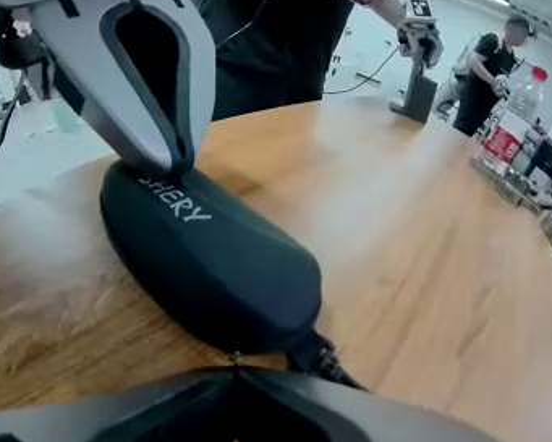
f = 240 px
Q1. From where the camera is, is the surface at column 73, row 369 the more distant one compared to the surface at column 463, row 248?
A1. No

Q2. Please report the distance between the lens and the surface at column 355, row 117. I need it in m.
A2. 0.440 m

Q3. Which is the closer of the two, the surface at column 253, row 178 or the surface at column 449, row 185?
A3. The surface at column 253, row 178

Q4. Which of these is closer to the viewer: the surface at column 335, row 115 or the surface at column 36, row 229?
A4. The surface at column 36, row 229

